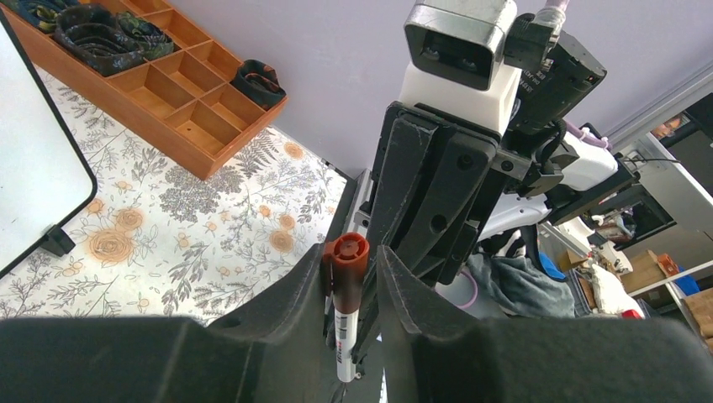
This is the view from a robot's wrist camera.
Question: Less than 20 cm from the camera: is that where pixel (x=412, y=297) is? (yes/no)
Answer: Yes.

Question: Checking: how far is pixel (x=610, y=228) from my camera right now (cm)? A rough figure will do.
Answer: 392 cm.

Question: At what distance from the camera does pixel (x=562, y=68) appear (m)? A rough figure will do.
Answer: 0.21 m.

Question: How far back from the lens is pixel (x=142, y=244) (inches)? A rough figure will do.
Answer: 17 in.

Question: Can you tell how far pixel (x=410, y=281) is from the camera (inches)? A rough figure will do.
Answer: 4 in.

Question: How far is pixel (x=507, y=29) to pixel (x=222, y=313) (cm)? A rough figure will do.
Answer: 42 cm.

